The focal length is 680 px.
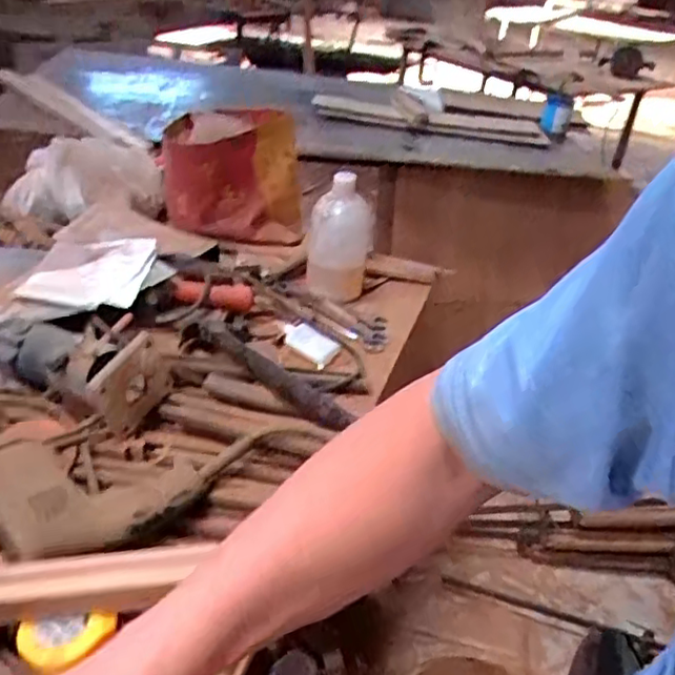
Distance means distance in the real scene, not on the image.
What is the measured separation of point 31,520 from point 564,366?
47.5 centimetres

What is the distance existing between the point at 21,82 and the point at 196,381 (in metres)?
1.045

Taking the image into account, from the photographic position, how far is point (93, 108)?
157.3 cm

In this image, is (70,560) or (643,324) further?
(70,560)

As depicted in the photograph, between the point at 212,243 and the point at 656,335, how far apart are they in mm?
966

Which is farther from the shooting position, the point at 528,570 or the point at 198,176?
the point at 528,570

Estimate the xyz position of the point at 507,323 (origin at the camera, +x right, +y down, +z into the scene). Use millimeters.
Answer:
(94, -8, 376)

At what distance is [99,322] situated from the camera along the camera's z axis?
896mm

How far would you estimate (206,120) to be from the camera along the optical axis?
47.15 inches

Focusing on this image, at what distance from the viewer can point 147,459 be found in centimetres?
73.7

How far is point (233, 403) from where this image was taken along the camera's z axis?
793 millimetres

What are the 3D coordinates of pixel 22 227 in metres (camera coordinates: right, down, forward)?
(-0.502, -0.175, 1.082)

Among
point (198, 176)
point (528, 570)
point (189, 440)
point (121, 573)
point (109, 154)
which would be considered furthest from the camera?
point (528, 570)

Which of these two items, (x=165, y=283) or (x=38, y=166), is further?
(x=38, y=166)

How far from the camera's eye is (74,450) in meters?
0.694

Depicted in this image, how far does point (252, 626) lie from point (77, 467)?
398mm

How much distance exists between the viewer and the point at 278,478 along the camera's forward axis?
719 millimetres

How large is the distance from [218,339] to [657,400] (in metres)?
0.711

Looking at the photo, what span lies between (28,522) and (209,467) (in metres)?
0.168

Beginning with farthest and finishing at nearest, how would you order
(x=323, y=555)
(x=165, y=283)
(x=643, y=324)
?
(x=165, y=283), (x=323, y=555), (x=643, y=324)

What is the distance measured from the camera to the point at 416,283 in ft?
3.895

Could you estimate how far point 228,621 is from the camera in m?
0.346

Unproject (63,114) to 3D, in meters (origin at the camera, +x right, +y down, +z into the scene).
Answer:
(-0.617, -0.504, 1.530)
